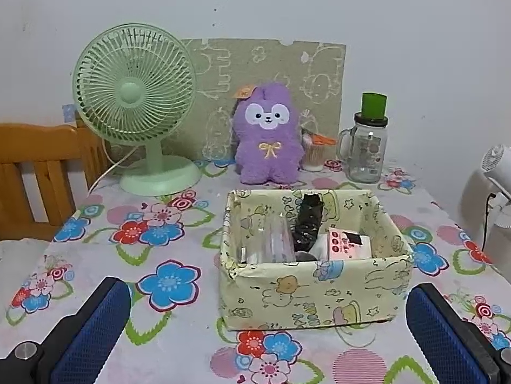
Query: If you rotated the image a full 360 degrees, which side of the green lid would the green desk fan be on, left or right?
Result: Left.
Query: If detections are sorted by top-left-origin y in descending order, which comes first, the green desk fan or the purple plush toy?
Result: The purple plush toy.
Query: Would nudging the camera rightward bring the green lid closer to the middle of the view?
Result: Yes.
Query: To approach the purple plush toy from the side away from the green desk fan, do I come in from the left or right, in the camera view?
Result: Right.
